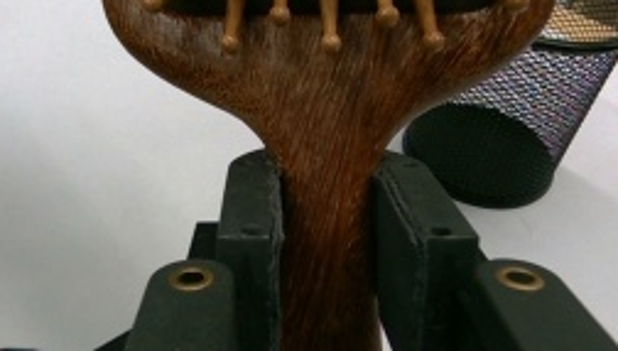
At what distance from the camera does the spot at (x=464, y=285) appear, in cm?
Maybe 7.3 cm.
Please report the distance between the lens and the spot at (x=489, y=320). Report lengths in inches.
The spot at (x=489, y=320) sits about 2.5 in away.
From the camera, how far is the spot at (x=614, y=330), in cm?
The spot at (x=614, y=330) sits about 23.5 cm away.
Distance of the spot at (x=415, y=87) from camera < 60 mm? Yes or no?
no
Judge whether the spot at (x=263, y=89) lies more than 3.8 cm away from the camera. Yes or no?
yes
